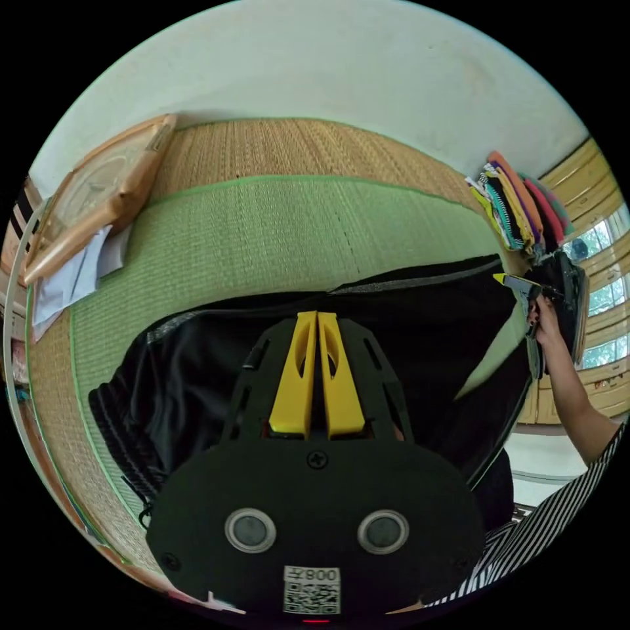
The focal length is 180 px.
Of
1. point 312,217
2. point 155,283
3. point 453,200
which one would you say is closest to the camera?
point 155,283

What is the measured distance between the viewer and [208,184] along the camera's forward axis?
0.174m

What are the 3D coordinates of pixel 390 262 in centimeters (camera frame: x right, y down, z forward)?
(9.3, -7.4, 21.8)

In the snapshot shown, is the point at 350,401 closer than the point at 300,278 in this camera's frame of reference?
Yes

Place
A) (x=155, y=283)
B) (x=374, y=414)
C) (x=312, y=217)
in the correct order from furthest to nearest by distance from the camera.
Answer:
(x=312, y=217)
(x=155, y=283)
(x=374, y=414)

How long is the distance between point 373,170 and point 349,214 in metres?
0.151

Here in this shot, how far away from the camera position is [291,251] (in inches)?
7.25

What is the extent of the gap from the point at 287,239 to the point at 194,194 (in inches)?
5.49

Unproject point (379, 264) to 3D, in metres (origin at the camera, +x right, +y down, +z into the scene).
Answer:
(0.076, -0.069, 0.212)

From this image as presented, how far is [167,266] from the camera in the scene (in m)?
0.146

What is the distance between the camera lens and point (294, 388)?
7.4 cm

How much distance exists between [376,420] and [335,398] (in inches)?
0.74

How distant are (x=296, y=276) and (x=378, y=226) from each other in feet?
0.472

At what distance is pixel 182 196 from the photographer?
161mm

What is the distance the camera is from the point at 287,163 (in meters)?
0.212

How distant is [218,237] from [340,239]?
137 mm

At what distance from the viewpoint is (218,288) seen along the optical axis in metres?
0.157

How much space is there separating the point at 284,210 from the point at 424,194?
0.307 m

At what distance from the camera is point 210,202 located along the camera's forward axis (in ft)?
0.558

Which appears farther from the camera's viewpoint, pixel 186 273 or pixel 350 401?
pixel 186 273

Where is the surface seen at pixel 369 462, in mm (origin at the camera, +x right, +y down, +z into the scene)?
(16, 43, 45)

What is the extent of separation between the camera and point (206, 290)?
0.154 m

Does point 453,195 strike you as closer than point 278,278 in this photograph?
No
